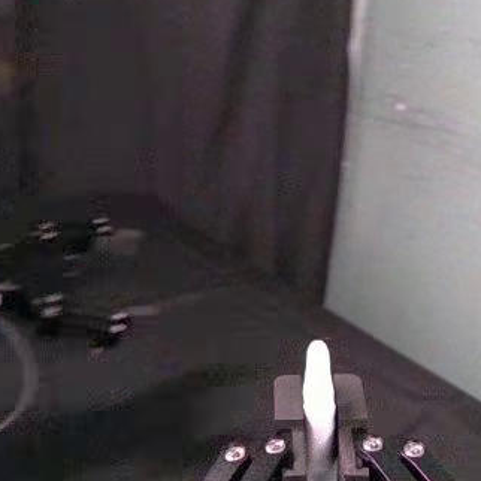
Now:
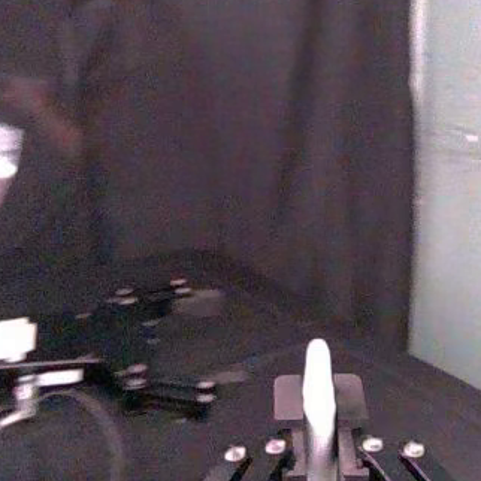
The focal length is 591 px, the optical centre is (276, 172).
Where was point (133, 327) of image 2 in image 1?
[53, 260]
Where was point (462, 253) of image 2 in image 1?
[380, 214]
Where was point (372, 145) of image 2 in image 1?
[306, 105]
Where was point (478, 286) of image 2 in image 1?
[392, 246]
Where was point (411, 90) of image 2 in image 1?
[348, 54]
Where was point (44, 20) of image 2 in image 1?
out of view
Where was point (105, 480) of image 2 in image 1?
[16, 399]
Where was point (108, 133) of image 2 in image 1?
[42, 69]
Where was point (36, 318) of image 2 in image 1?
out of view
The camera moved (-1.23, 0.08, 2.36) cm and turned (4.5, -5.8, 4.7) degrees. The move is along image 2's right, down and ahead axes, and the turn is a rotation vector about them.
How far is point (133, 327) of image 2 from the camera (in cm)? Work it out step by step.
Match in image 1: (53, 260)
Lens distortion: small
Corrected for the turn = (53, 260) rotated by (-4.5, 5.8, -4.7) degrees = (126, 320)
Shift in x = 126 - 133 = -7 px, too small to triangulate
Depth: about 38.5 cm
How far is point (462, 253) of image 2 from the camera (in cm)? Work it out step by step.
Match in image 1: (380, 214)
Lens distortion: small
Corrected for the turn = (380, 214) rotated by (-4.5, 5.8, -4.7) degrees = (449, 251)
Shift in x = 449 - 462 = -13 px
Pixels from centre = 449 - 276 = 173 px
Depth = (focal length * move right - pixels from centre * move ahead) / shift = (591 * (-1.23) - 173 * 2.36) / (-13) = (-726.93 - 408.28) / (-13) = -1135.21 / (-13) = 87.3 cm
